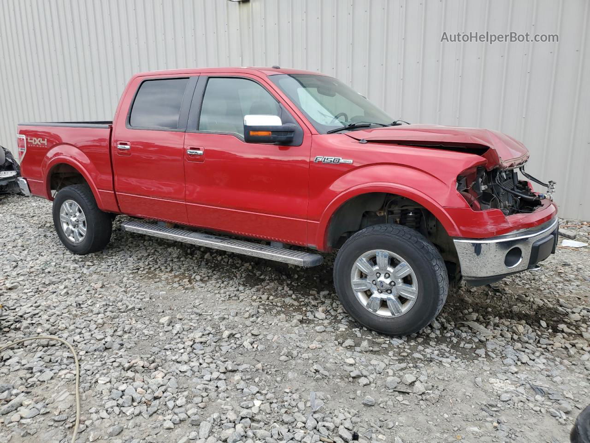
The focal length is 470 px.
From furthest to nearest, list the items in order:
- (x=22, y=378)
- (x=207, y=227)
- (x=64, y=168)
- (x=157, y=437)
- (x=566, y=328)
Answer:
1. (x=64, y=168)
2. (x=207, y=227)
3. (x=566, y=328)
4. (x=22, y=378)
5. (x=157, y=437)

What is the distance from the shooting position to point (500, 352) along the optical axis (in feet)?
10.9

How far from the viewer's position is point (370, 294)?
3570 mm

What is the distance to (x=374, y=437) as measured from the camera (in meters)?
2.48

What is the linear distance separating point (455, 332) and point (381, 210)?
1093mm

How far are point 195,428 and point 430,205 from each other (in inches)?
79.0

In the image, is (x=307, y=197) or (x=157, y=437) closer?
(x=157, y=437)

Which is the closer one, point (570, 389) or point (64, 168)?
point (570, 389)

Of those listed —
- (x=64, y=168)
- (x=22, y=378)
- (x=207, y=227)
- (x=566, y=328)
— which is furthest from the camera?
(x=64, y=168)

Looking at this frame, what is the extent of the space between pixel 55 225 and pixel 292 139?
3441 millimetres

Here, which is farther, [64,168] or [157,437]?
[64,168]

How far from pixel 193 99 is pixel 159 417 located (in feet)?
9.27

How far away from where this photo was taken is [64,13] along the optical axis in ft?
33.4

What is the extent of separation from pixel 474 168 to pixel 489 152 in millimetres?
153

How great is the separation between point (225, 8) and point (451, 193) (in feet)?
21.0

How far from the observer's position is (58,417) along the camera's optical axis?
2633mm

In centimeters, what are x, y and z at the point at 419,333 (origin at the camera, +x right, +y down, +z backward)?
(95, 86, -357)

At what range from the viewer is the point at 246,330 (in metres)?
3.65

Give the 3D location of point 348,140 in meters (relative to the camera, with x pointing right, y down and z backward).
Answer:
(0.41, -0.62, -3.56)

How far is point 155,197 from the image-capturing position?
4617mm

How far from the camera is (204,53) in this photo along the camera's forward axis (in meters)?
8.36

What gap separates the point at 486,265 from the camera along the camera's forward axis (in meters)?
3.10

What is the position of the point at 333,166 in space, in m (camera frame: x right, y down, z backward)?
(0.29, -0.42, -3.53)
